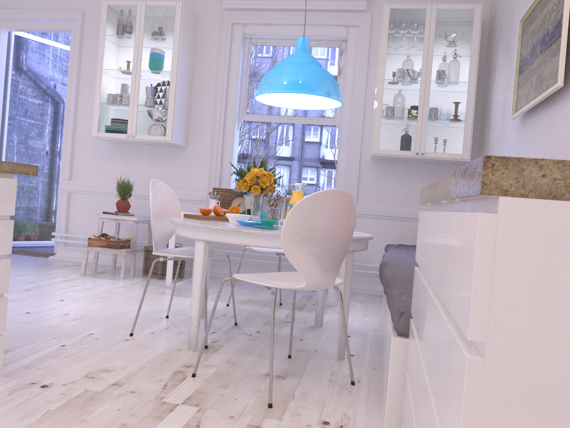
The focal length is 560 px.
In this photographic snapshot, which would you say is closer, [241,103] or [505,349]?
[505,349]

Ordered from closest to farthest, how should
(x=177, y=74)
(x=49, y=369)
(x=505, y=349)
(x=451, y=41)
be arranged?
(x=505, y=349)
(x=49, y=369)
(x=451, y=41)
(x=177, y=74)

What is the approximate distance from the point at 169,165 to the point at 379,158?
6.75 ft

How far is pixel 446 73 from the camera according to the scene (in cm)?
466

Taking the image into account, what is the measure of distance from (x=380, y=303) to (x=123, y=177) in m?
2.83

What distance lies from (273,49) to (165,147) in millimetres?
1443

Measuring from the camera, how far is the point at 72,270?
16.4 feet

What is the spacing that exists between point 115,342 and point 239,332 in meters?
0.73

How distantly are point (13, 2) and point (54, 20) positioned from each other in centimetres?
50

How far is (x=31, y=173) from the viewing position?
2.30 metres

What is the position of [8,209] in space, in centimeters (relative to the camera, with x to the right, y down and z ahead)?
(-109, -2, 218)

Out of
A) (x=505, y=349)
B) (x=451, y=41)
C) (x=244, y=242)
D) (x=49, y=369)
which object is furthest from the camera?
(x=451, y=41)

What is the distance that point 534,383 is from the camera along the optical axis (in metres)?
0.63

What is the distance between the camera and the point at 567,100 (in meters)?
2.62

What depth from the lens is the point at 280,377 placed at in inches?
97.0

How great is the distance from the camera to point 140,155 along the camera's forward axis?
5559 mm

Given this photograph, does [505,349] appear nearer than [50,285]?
Yes

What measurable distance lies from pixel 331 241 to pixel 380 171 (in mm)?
3039

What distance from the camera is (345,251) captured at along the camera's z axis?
237 cm

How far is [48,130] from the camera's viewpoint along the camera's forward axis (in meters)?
6.53

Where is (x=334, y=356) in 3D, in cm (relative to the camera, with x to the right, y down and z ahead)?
(26, 73, 289)

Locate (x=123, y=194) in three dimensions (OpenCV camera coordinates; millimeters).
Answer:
(-1492, -183, 5116)

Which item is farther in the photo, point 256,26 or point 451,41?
point 256,26
